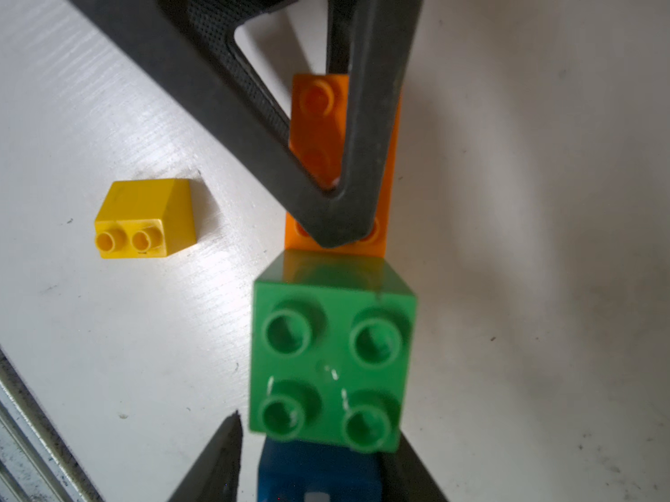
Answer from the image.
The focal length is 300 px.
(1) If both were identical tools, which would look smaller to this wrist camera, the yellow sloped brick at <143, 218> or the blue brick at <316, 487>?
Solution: the yellow sloped brick
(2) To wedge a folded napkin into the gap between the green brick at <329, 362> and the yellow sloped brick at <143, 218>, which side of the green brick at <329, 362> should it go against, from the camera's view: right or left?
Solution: left
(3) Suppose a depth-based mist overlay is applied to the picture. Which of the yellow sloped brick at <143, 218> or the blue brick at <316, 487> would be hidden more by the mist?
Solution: the yellow sloped brick
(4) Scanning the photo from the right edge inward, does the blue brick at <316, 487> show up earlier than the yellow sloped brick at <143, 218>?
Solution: yes
